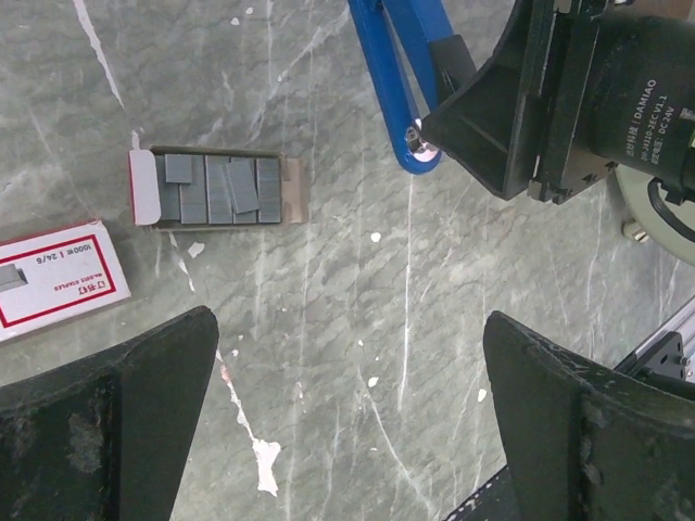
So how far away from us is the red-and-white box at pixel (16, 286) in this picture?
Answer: 19.5 cm.
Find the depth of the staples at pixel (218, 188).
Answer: 24.4 cm.
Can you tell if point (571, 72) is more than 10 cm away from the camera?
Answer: Yep.
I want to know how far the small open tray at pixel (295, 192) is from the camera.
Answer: 26.6 cm.
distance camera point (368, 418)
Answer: 30.9 cm.
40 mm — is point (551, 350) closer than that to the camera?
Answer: Nope.
